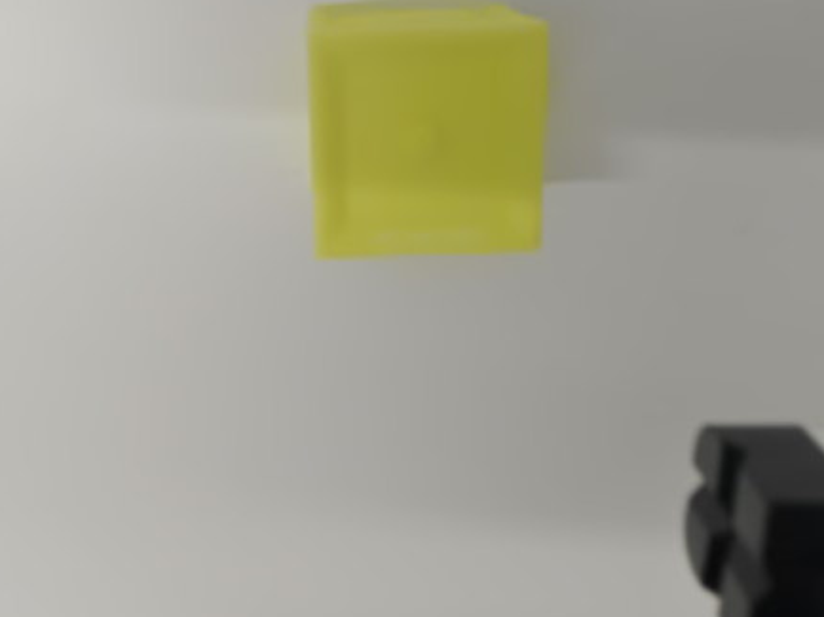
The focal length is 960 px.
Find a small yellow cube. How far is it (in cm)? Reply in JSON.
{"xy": [428, 93], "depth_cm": 22.0}
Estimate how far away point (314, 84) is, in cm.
21.9
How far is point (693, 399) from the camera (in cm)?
30.0
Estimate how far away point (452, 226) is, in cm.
22.8
